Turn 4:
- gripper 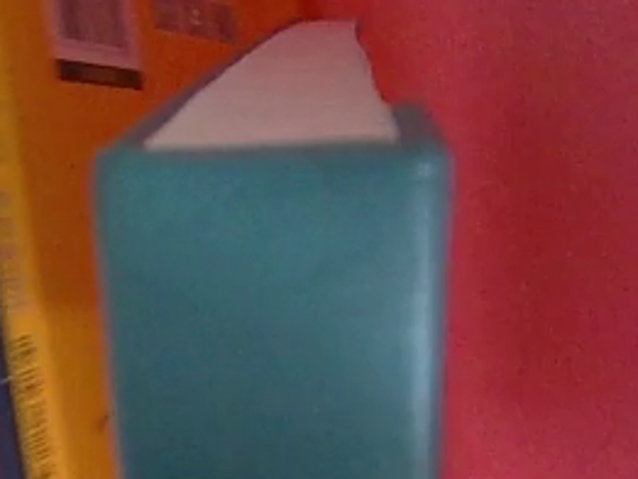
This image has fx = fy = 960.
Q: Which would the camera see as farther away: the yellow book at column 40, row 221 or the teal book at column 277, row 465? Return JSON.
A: {"result": "yellow book"}
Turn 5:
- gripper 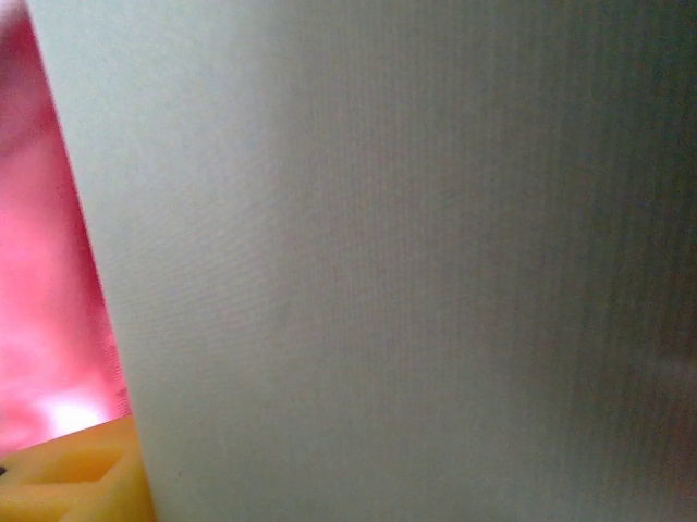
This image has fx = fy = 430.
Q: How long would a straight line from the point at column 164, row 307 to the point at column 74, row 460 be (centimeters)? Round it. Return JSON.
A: {"result_cm": 3}
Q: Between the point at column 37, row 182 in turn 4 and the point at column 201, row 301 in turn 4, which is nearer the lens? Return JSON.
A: {"result": "point at column 201, row 301 in turn 4"}
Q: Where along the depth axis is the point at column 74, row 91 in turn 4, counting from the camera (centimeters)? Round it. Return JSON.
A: {"result_cm": 23}
